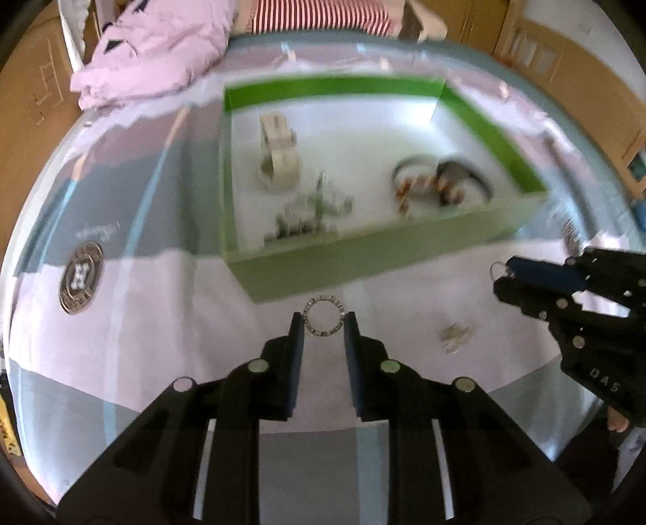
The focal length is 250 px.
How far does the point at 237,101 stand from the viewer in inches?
8.04

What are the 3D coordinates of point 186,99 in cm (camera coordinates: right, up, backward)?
(-22.7, 26.2, -30.7)

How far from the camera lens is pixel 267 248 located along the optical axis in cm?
10.7

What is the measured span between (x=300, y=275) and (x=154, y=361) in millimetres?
125

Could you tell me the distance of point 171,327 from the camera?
0.484 ft

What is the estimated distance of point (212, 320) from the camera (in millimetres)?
154

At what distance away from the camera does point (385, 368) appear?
76mm

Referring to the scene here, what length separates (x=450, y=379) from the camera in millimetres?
142

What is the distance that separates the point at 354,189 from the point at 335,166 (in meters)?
0.03

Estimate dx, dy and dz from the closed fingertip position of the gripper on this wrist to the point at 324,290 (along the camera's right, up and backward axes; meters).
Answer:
(0.002, 0.011, -0.040)

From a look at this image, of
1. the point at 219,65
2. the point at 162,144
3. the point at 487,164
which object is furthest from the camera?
the point at 219,65

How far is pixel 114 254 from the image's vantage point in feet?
0.57

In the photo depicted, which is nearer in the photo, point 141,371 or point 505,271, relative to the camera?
point 141,371

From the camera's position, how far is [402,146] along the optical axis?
25.0 cm

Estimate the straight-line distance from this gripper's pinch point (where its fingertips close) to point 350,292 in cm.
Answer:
4.6

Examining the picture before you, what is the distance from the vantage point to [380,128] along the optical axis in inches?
10.39

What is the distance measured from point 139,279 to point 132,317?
0.03 m

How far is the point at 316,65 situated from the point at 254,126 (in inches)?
10.13

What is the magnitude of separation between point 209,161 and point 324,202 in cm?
13.3

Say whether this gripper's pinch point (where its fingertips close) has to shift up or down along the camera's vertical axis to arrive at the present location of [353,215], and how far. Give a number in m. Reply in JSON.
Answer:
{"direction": "up", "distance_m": 0.068}

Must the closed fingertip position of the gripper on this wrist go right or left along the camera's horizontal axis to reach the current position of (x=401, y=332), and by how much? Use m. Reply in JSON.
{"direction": "right", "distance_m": 0.054}

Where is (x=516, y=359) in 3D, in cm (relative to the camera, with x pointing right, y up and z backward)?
(16.0, -8.5, -14.6)

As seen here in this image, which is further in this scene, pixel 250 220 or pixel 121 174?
pixel 121 174

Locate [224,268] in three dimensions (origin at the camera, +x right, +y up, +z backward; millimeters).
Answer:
(-73, -9, -174)

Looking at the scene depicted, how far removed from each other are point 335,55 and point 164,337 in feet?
1.86

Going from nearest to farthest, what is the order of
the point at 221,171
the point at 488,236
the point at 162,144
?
the point at 221,171 < the point at 488,236 < the point at 162,144

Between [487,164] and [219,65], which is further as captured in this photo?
[219,65]
